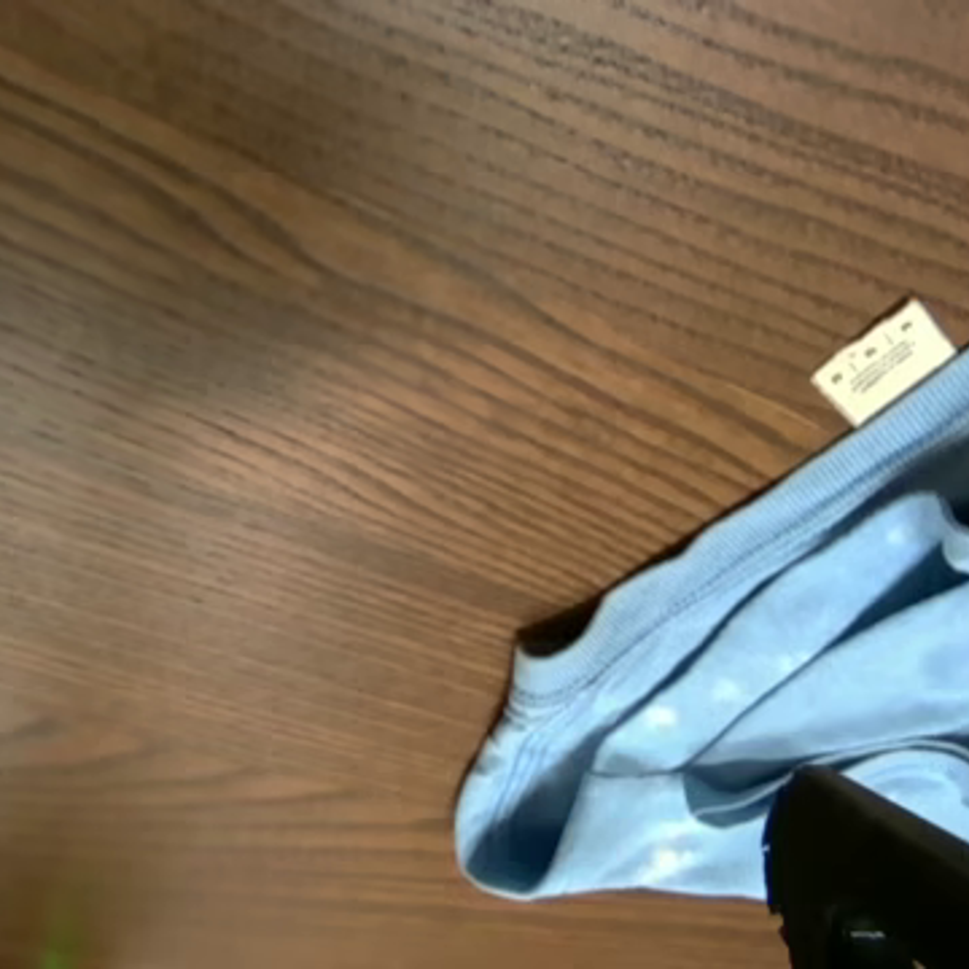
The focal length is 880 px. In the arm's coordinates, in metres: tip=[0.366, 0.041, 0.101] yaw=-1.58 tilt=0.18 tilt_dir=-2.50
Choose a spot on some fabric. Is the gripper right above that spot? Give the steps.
Fabric: at (929, 628)
Where the gripper would land: (302, 354)
Offset right in the picture ~ 0.167 m
Offset up in the picture ~ -0.080 m
Picture right, in the arm's axes = (cos(yaw), sin(yaw)) = (cos(-1.58), sin(-1.58)) = (-0.009, -1.000)
Picture up, in the arm's axes = (-sin(yaw), cos(yaw)) = (1.000, -0.009)
Move = offset right * picture right + offset up * picture up = 0.167 * (-0.009, -1.000) + (-0.080) * (1.000, -0.009) = (-0.082, -0.166) m
Target = tip + move = (0.366, 0.041) + (-0.082, -0.166) = (0.284, -0.125) m
Distance to move = sqrt((-0.082)**2 + (-0.166)**2) = 0.185 m
Lined up (within 0.02 m)? 0.185 >= 0.02, so no
